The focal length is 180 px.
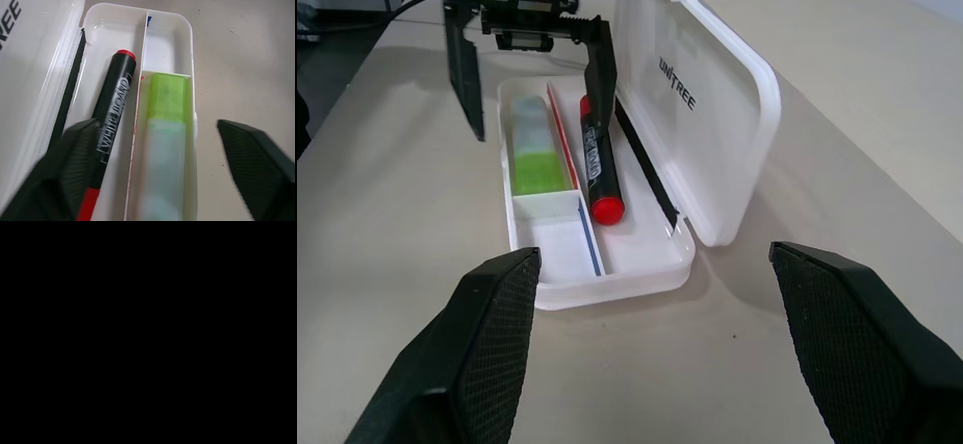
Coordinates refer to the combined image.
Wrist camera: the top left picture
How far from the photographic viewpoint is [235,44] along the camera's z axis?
15.9cm

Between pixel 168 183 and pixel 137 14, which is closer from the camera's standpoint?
pixel 168 183

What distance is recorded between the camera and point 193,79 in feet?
0.427

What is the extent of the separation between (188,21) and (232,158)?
132mm

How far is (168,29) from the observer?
157 mm

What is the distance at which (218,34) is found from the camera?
16.2 centimetres

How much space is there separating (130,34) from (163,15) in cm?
3.2

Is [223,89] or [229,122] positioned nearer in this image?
[229,122]

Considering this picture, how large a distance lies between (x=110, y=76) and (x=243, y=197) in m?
0.102

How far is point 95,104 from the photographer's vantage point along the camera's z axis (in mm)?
128

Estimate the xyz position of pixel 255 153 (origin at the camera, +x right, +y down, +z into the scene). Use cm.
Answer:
(4.2, 1.7, 7.0)

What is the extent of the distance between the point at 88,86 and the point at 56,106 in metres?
0.027

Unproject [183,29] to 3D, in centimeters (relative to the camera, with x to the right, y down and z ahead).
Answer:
(3.1, -7.0, 15.4)

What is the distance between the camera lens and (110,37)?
151 mm

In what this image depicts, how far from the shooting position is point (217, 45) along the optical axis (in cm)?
15.7

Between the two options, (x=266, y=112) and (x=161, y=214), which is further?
(x=266, y=112)

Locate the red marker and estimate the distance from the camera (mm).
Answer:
(112, 103), 117 mm

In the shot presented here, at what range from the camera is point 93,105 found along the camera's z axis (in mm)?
127
